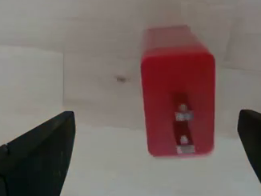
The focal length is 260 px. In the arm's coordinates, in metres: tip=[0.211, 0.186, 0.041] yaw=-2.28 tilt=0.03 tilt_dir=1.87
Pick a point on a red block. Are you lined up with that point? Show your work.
Red block: at (178, 91)
Spot straight below the gripper: (155, 118)
Offset right in the image ≈ 0.007 m
Offset up in the image ≈ 0.018 m
Image right, in the arm's axes = (cos(yaw), sin(yaw)) = (cos(-2.28), sin(-2.28)) = (-0.651, -0.759)
Image up, in the arm's axes = (-sin(yaw), cos(yaw)) = (0.759, -0.651)
Move = offset right × image right + offset up × image up = 0.007 × (-0.651, -0.759) + 0.018 × (0.759, -0.651) = (0.009, -0.017) m
Goal = tip + move = (0.211, 0.186) + (0.009, -0.017) = (0.220, 0.169) m
Length of the move = √(0.009² + (-0.017)²) = 0.019 m
Lined up (within 0.02 m)? 0.019 < 0.02, so yes
